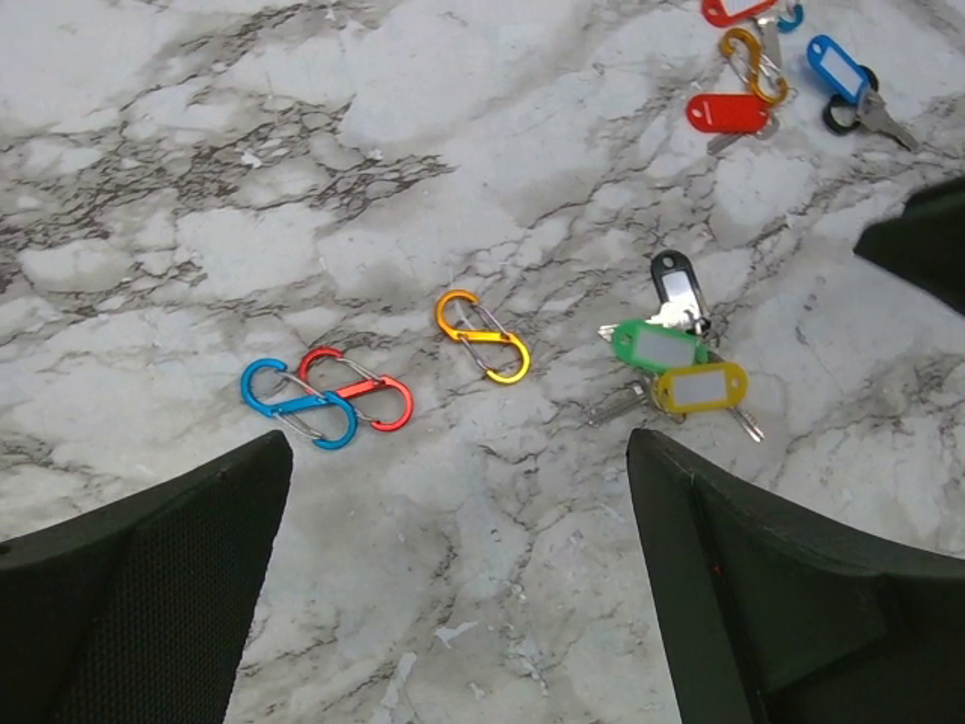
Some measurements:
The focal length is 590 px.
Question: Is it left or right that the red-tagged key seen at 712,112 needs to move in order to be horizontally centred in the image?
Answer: left

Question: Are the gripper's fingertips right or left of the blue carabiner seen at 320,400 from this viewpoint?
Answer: right

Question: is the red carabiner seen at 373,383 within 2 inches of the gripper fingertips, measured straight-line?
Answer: no

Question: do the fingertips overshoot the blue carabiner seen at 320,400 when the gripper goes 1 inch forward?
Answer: no

